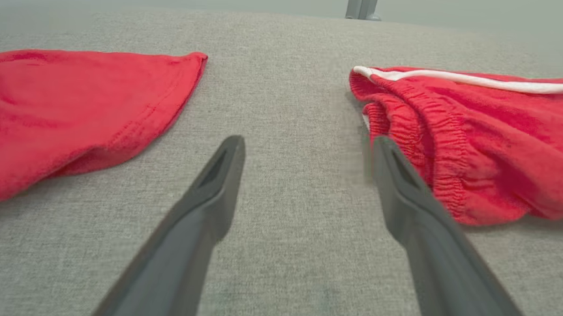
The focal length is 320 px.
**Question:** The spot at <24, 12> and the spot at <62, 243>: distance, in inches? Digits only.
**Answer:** 10.8

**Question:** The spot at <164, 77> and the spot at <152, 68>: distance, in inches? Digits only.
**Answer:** 0.7

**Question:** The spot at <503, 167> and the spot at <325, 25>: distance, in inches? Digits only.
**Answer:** 9.2

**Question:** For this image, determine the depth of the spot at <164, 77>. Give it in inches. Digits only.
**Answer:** 9.4

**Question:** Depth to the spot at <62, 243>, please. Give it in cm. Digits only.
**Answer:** 16.0

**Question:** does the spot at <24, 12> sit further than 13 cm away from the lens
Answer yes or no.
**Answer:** Yes

